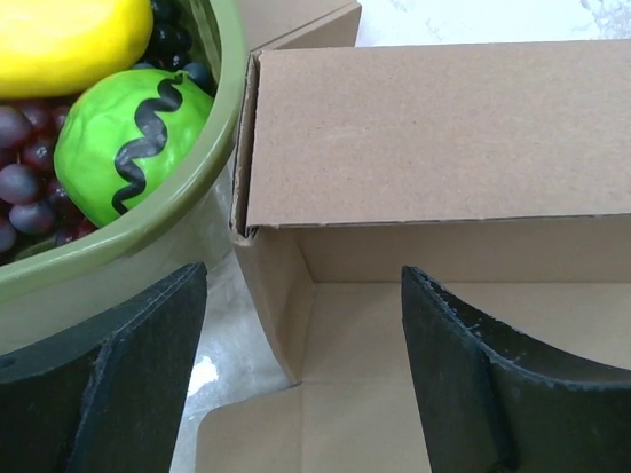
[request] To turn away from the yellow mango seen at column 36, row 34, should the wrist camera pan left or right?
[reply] right
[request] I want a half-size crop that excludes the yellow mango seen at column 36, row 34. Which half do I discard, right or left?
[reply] left
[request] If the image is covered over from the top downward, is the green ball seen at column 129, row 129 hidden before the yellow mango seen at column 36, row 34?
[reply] no
